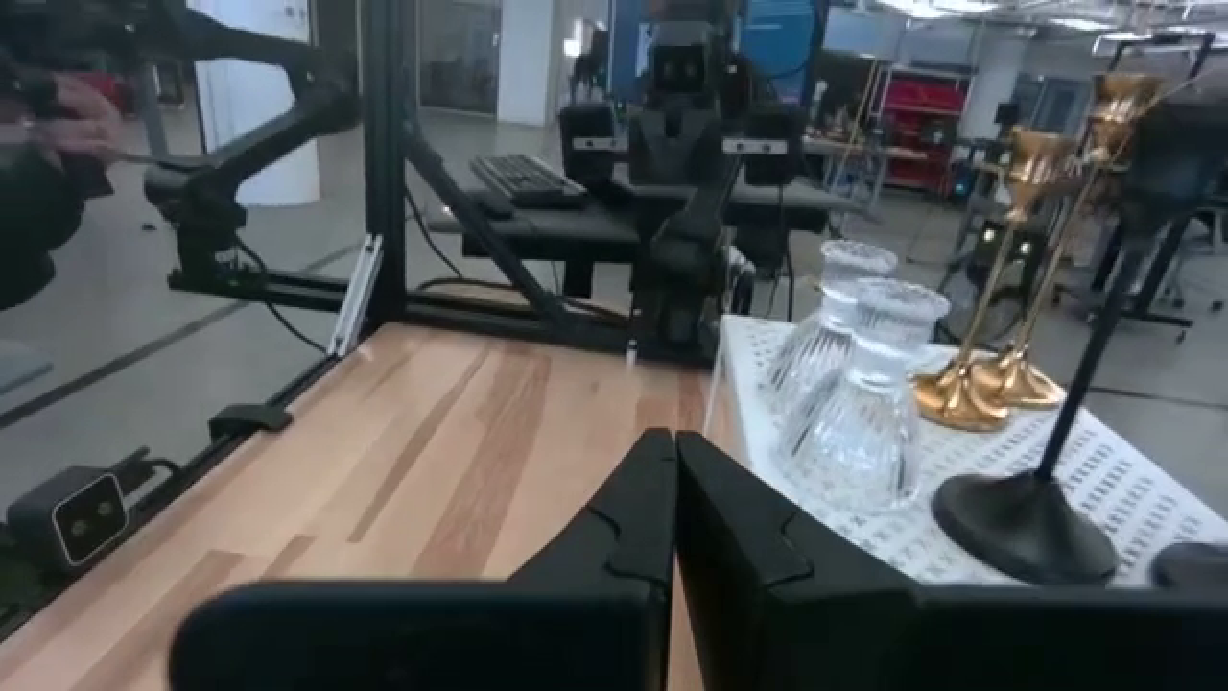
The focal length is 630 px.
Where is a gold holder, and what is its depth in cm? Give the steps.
Position in the image: (956, 405)
Endpoints: (953, 427), (1027, 131)
Size in the image = sqrt((1027 - 953)**2 + (427 - 131)**2) = 305 px
Physical size ~ 16.2 cm
Depth = focal length * physical size / size in the image = 630 * 16.2 / 305 = 33.5 cm
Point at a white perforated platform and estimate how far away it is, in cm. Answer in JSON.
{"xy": [1127, 496], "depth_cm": 30.7}
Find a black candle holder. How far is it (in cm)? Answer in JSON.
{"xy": [1008, 517], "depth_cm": 25.2}
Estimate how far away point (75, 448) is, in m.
1.77
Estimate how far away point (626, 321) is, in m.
0.81
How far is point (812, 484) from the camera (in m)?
0.28
